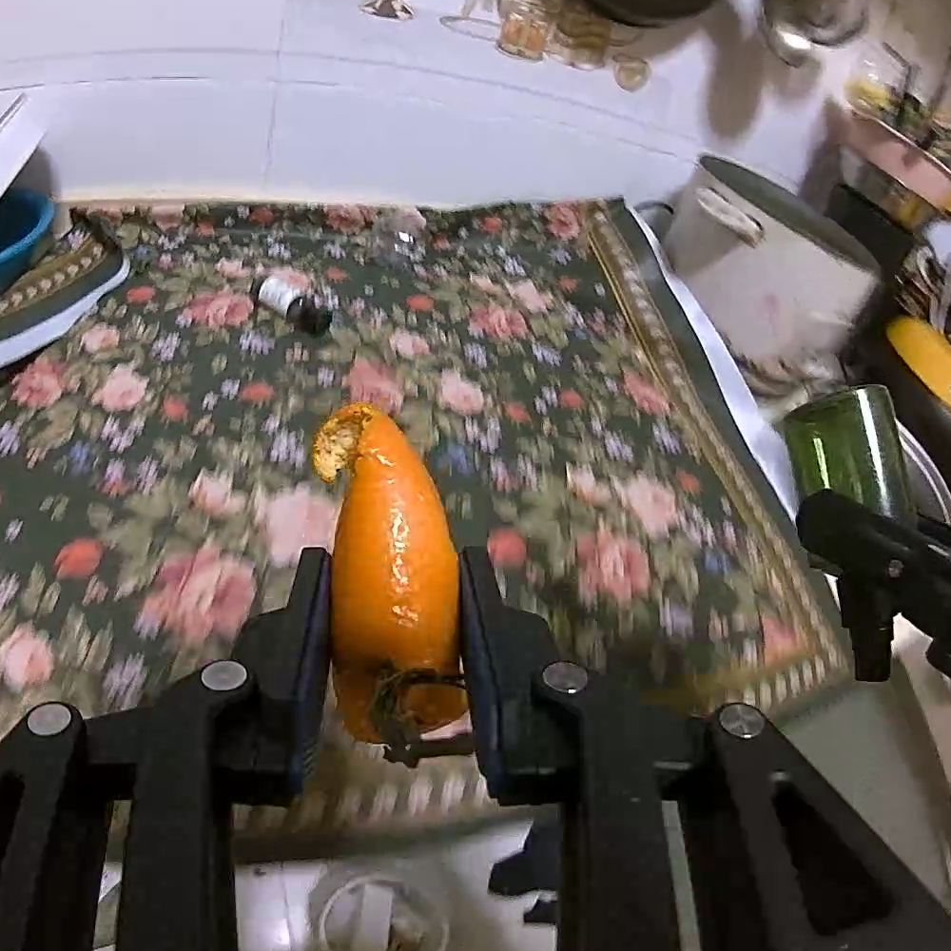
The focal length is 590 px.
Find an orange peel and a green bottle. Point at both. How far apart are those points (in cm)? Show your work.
Orange peel: pixel (394, 569), depth ≈ 10.0 cm
Green bottle: pixel (848, 450), depth ≈ 13.1 cm
Offset in the image plane ≈ 13.2 cm
Depth offset = 13.1 - 10.0 = 3.1 cm
Distance = √(offset in the image plane² + depth offset²) = √(13.2² + 3.1²) = 13.6 cm
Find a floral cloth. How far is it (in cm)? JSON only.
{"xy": [587, 340], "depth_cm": 53.4}
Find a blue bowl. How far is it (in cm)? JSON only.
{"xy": [11, 250], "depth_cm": 38.5}
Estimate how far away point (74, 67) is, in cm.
39.5
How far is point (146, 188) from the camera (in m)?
0.501
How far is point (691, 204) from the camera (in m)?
0.510
